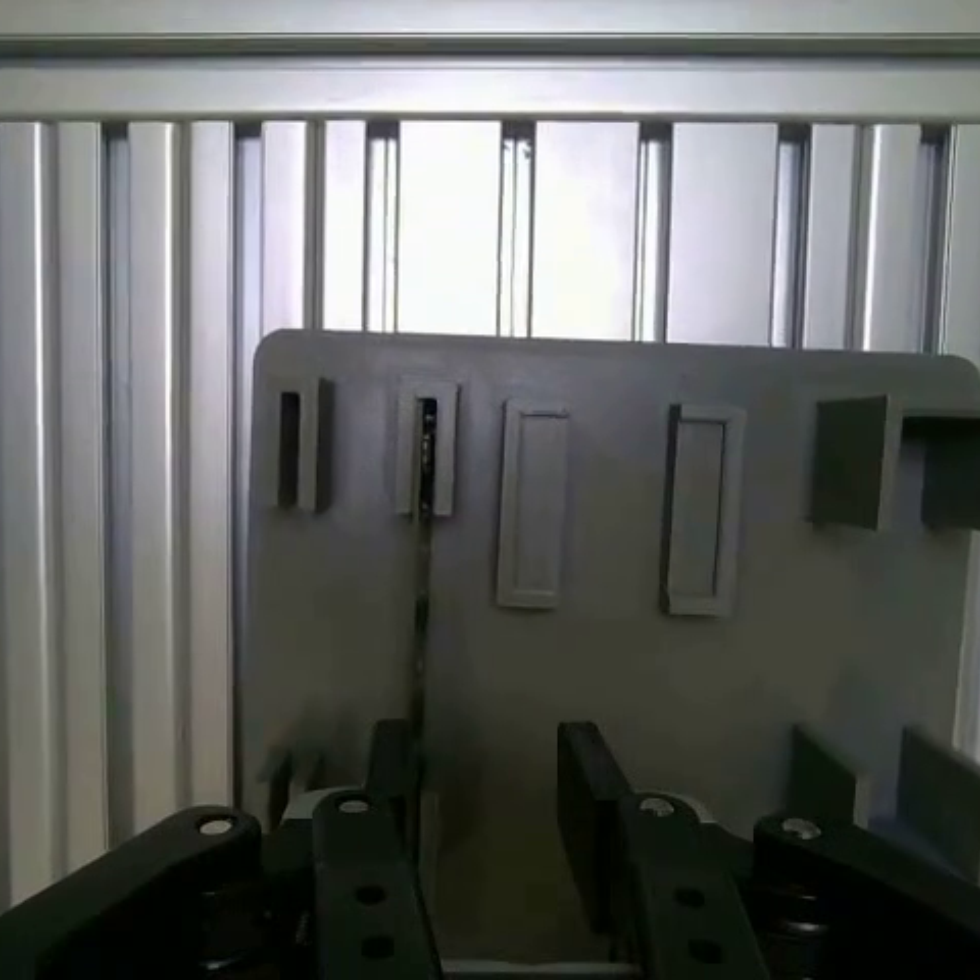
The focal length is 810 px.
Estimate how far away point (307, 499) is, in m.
0.21
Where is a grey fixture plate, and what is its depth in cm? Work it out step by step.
Location: (638, 580)
Opposite edges: (246, 639), (959, 664)
Apparent span = √((959 − 246)² + (664 − 639)²) = 713 px
Physical span ≈ 20.8 cm
Depth = focal length × physical span / apparent span = 810 × 20.8 / 713 = 23.6 cm
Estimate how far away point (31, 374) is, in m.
0.24
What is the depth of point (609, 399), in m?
0.23
